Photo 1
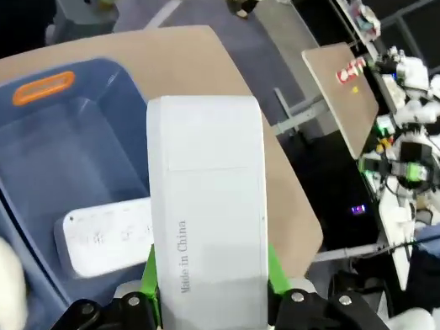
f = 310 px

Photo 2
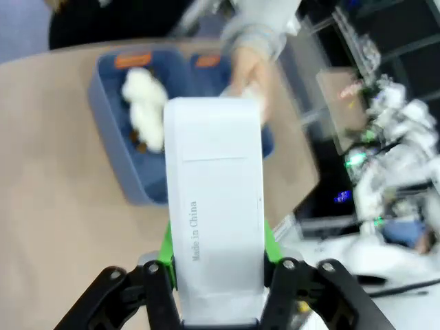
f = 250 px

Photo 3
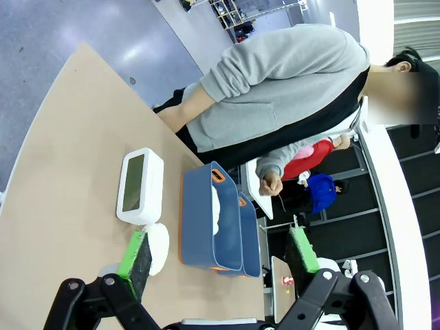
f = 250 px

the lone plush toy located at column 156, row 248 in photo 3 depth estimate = 44.6 cm
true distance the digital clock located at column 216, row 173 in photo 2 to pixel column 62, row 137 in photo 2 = 38.9 cm
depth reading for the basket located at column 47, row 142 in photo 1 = 34.0 cm
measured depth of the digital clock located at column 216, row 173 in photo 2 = 11.9 cm
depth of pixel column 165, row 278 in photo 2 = 10.3 cm
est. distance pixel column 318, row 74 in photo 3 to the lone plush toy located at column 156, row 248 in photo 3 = 59.9 cm
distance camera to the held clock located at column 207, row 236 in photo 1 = 11.5 cm
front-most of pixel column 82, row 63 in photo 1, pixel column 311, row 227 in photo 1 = pixel column 82, row 63 in photo 1
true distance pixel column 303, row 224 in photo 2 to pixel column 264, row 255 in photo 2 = 233.7 cm
